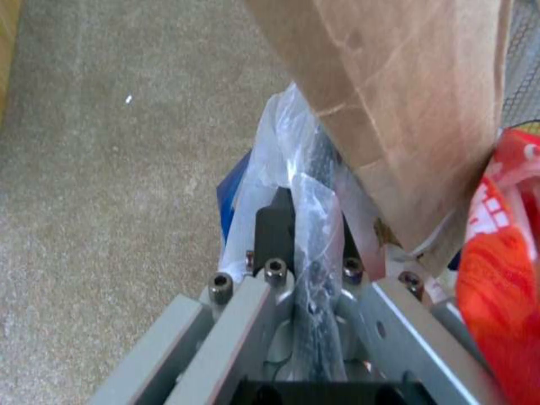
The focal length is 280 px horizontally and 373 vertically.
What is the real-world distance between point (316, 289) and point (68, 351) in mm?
387

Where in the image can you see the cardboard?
[405, 102]

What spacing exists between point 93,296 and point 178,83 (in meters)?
0.30

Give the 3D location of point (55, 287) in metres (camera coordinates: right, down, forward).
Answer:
(-0.287, 0.083, 0.365)

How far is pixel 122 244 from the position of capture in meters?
0.40

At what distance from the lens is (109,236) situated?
15.75 inches

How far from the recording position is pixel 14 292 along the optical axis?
1.158ft

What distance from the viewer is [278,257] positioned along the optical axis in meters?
0.11

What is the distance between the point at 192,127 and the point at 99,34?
0.21m

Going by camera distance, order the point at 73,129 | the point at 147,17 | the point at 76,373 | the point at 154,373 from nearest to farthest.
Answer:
the point at 154,373, the point at 76,373, the point at 73,129, the point at 147,17

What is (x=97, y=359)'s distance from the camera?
35.6cm

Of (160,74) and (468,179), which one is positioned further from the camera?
(160,74)

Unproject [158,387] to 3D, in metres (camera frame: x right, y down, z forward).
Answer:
(-0.027, 0.034, 0.068)

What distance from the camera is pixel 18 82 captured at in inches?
16.83

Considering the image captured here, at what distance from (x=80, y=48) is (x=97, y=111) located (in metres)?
0.10

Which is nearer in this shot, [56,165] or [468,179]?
[468,179]

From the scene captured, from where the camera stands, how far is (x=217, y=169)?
48.1 centimetres

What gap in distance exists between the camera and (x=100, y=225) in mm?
401
